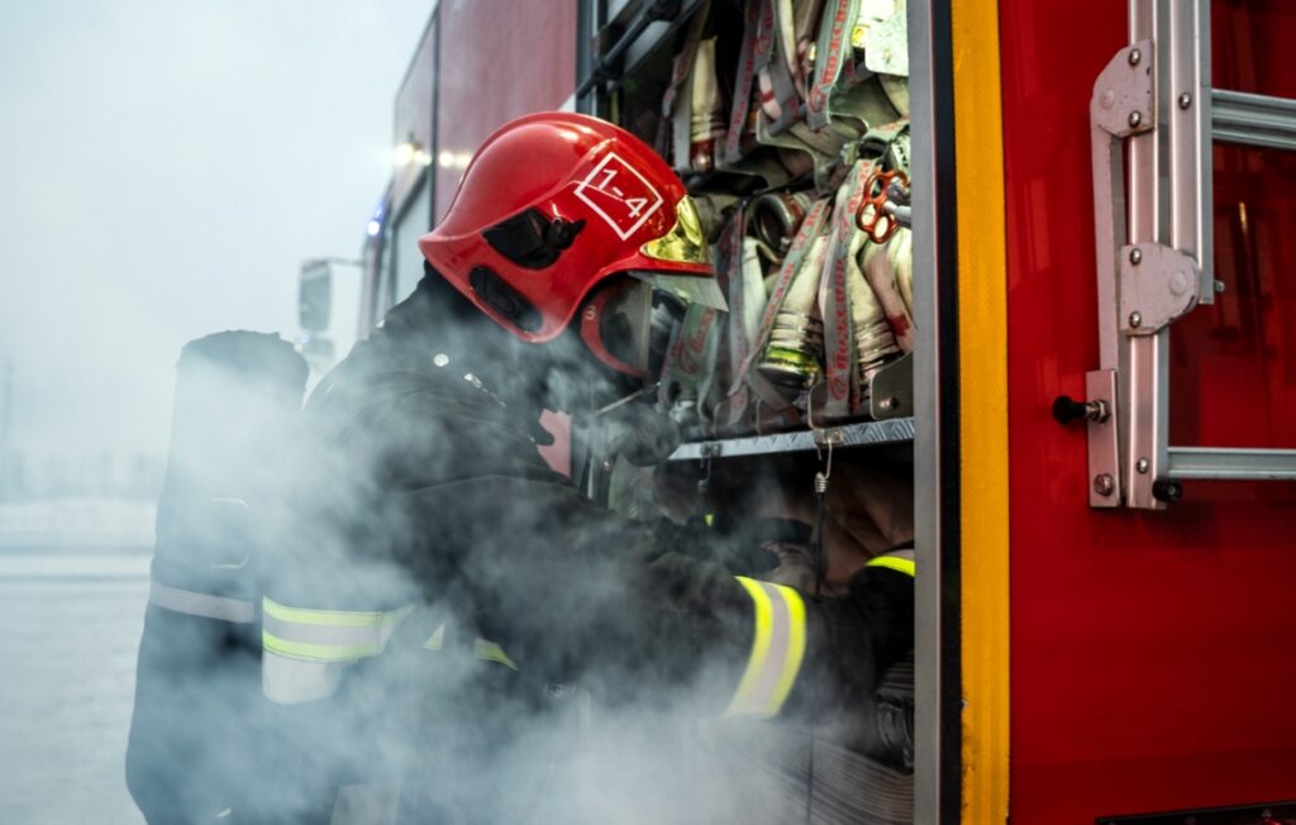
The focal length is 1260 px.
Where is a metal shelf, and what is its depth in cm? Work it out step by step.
Pixel: (801, 439)
Opposite edges: (671, 454), (913, 429)
Apparent size = √((913 - 671)² + (454 - 429)²) = 243 px
Real size ≈ 30.4 cm
Depth = focal length × real size / apparent size = 1260 × 30.4 / 243 = 157.6 cm
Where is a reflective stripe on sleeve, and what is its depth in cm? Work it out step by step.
Pixel: (327, 633)
Opposite edges: (262, 630), (392, 630)
Apparent size = 392 - 262 = 130 px
Real size ≈ 13.1 cm
Depth = focal length × real size / apparent size = 1260 × 13.1 / 130 = 127.0 cm
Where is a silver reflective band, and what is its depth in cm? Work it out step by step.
Pixel: (771, 649)
Opposite edges: (760, 718), (780, 585)
Apparent size = √((780 - 760)² + (718 - 585)²) = 134 px
Real size ≈ 12.9 cm
Depth = focal length × real size / apparent size = 1260 × 12.9 / 134 = 121.3 cm
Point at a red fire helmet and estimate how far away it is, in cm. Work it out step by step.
Pixel: (567, 223)
Opposite edges: (419, 238), (696, 218)
Apparent size = √((696 - 419)² + (238 - 218)²) = 278 px
Real size ≈ 33.0 cm
Depth = focal length × real size / apparent size = 1260 × 33.0 / 278 = 149.6 cm
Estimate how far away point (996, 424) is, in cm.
106.8
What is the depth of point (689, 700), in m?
1.206
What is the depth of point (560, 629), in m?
1.197
